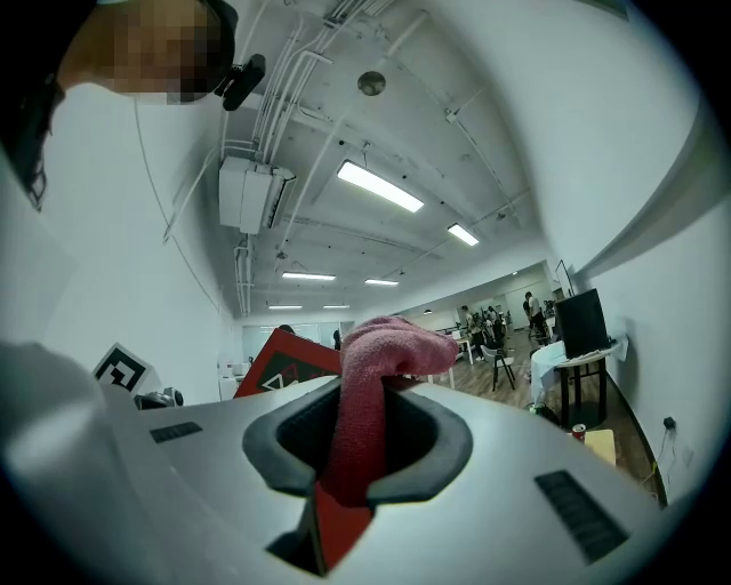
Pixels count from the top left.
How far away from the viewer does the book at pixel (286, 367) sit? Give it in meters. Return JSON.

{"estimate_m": 0.20}

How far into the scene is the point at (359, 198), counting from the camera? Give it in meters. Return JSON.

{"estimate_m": 2.57}

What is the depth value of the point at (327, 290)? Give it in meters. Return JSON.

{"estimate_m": 5.92}

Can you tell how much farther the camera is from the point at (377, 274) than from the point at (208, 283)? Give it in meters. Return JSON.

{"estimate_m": 3.59}

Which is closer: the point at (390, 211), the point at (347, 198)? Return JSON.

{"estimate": "point at (347, 198)"}

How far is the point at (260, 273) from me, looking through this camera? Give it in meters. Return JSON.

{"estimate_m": 4.63}

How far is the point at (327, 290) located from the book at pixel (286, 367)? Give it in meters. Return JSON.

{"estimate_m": 5.84}

